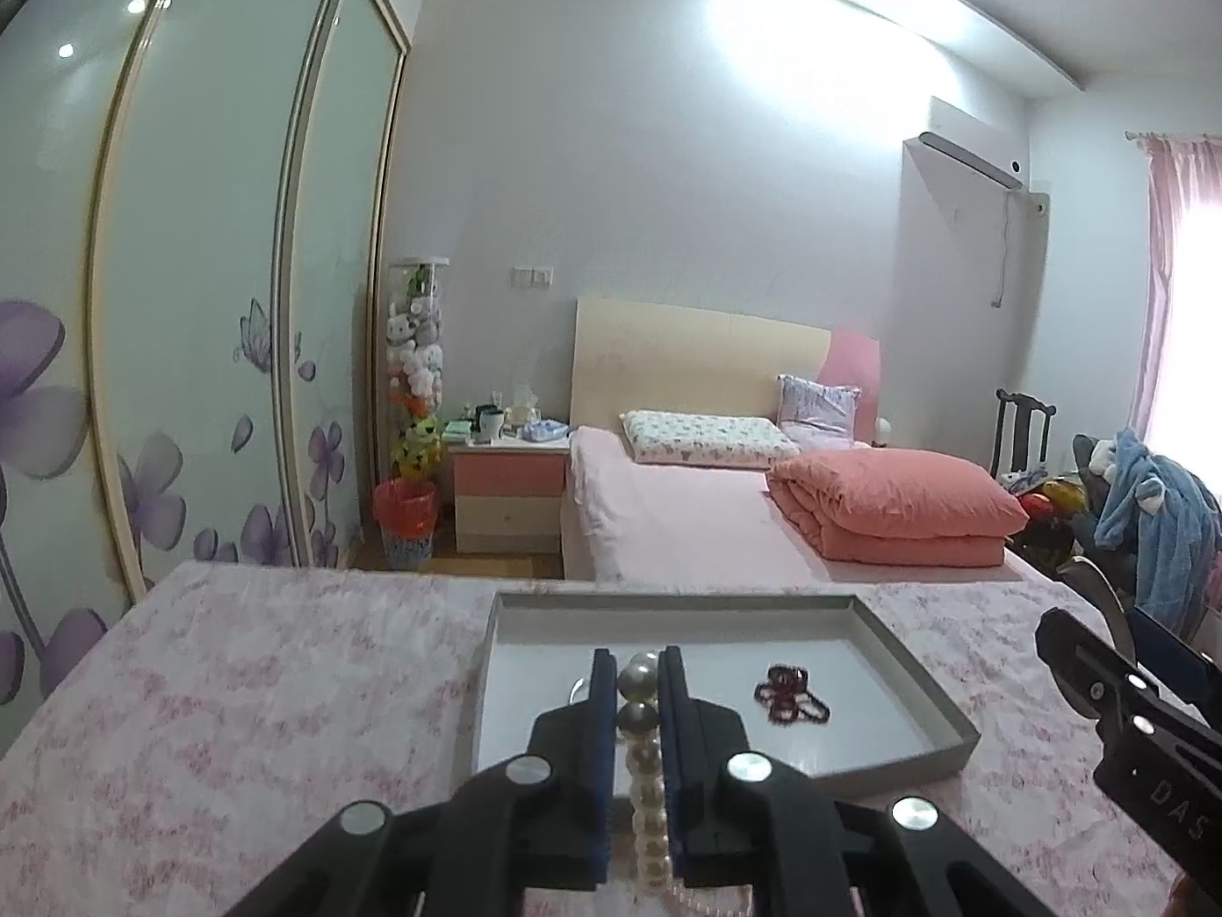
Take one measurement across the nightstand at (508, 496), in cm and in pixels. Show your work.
Actual size ≈ 47.4 cm
Edges: (508, 436), (508, 553)
Size in pixels = 553 - 436 = 117 px
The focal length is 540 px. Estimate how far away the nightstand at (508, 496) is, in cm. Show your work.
Depth = focal length × actual size / size in pixels = 540 × 47.4 / 117 = 218.8 cm
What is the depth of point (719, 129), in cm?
192.0
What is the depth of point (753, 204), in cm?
208.8
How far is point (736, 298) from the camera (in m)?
2.252
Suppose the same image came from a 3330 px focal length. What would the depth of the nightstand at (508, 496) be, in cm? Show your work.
Depth = focal length × actual size / size in pixels = 3330 × 47.4 / 117 = 1349.1 cm
